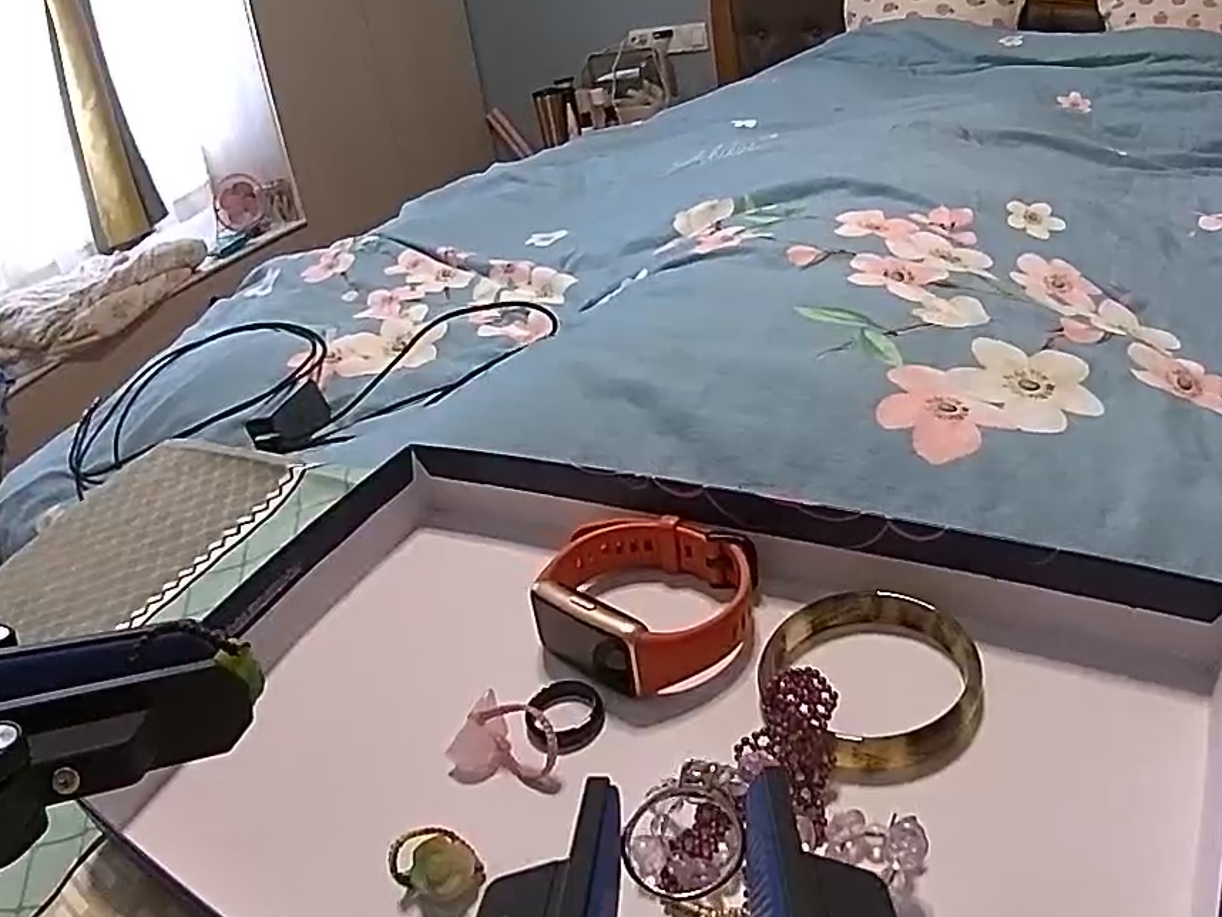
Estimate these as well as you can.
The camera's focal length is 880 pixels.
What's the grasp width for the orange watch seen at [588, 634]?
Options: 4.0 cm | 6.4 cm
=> 6.4 cm
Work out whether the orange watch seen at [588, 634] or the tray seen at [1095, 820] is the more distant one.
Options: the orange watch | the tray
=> the orange watch
